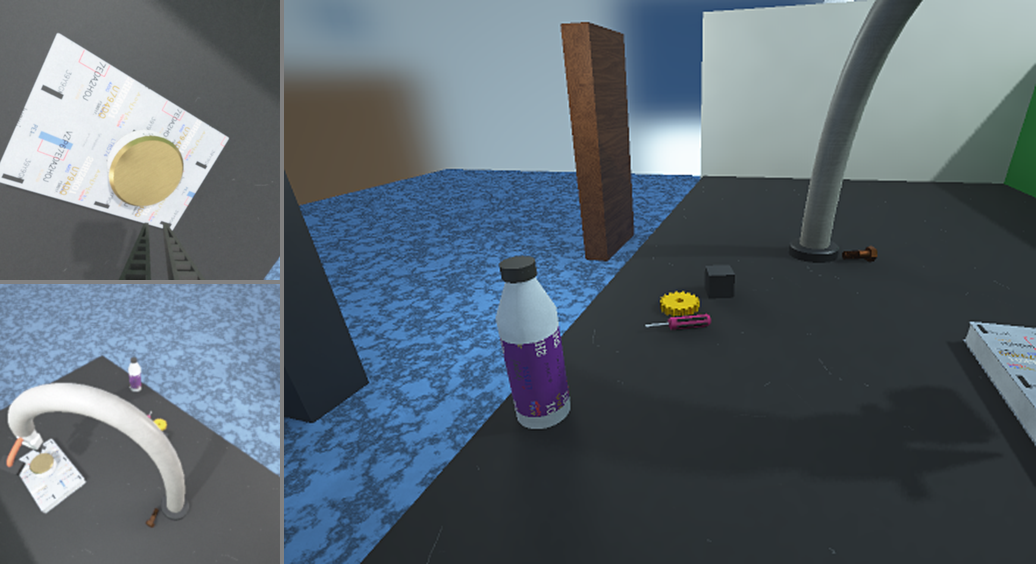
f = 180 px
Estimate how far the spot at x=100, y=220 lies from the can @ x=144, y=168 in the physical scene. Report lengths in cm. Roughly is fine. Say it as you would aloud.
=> Thirteen centimetres.
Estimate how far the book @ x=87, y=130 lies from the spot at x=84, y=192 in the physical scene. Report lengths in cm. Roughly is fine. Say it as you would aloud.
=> Eight centimetres.
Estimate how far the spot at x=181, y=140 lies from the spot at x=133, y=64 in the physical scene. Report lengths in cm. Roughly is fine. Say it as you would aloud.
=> Eleven centimetres.
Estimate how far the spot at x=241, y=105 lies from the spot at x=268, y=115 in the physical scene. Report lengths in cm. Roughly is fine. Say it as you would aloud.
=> Six centimetres.
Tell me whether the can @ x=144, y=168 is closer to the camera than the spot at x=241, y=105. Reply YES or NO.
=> YES.
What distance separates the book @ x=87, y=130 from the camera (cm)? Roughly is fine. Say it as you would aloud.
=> Twenty centimetres.
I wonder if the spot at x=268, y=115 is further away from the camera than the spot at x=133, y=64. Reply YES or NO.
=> YES.
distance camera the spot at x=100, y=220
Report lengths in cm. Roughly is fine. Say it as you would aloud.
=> Twenty-seven centimetres.
